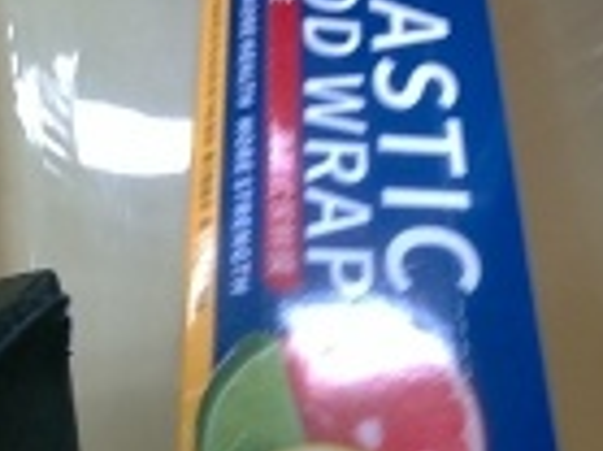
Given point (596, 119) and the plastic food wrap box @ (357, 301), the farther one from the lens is point (596, 119).
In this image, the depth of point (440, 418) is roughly 5.4 inches.
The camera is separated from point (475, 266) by 5.7 inches.
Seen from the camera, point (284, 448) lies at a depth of 5.3 inches.
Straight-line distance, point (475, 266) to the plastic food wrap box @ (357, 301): 0.8 inches.
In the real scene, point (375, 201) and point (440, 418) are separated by 1.4 inches, point to point.
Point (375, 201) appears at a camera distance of 5.9 inches.
